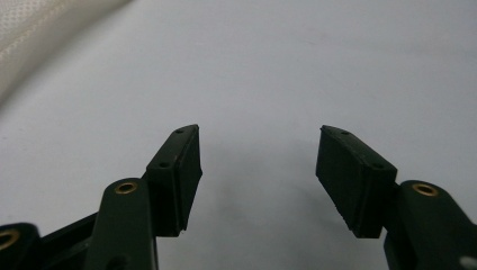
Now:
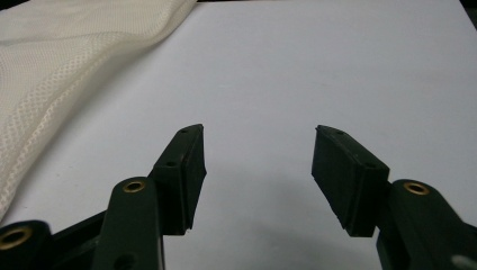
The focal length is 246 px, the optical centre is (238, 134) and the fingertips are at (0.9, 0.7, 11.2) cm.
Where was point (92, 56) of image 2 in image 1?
[46, 3]
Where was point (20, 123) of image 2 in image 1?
out of view
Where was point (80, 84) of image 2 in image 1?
[32, 36]
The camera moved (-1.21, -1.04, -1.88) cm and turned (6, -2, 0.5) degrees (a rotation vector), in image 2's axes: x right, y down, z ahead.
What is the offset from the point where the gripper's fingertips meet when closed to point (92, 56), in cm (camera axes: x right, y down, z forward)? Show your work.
In image 1: (46, 3)
Lens distortion: small
With the camera's turn undone = (46, 3) rotated by (-6, 2, -0.5) degrees = (67, 39)
Parallax in x = 67 - 92 = -25 px
Pixels from centre = 67 - 238 = -171 px
Depth = (focal length * move right - pixels from centre * move ahead) / parallax = (246 * (-1.21) - (-171) * (-1.88)) / (-25) = (-297.66 - 321.48) / (-25) = -619.14 / (-25) = 24.8 cm
Right of the camera ≈ -14.8 cm
Down from the camera ≈ -8.0 cm
From the fingertips = (right, down, depth) - fingertips = (-14.8, -8.0, 24.8) - (0.9, 0.7, 11.2) = (-15.7, -8.7, 13.6) cm
Would closing now pinch that exact spot? no
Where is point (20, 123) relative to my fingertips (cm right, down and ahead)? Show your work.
In image 1: out of view, so can't triangulate
Depth by eye ≈ 19.6 cm
Right of the camera = (x - centre x) * depth / focal length = (20 - 238) * 19.6 / 246 = -17.4 cm
Down from the camera = (y - centre y) * depth / focal length = (123 - 134) * 19.6 / 246 = -0.9 cm
From the fingertips = (right, down, depth) - fingertips = (-17.4, -0.9, 19.6) - (0.9, 0.7, 11.2) = (-18.3, -1.6, 8.4) cm
Would closing now pinch that exact spot? no
